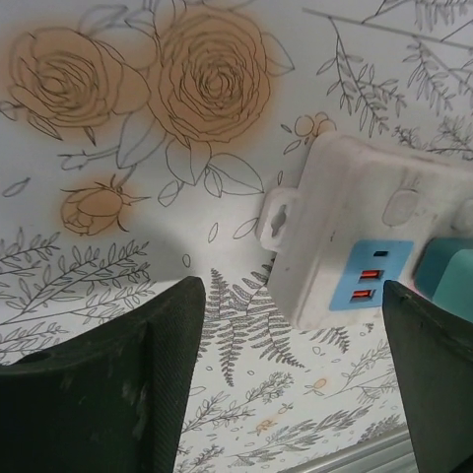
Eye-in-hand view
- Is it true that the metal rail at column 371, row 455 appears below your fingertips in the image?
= yes
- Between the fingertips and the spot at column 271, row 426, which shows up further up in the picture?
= the fingertips
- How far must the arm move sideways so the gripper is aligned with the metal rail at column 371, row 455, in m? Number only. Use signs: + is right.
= 0.073
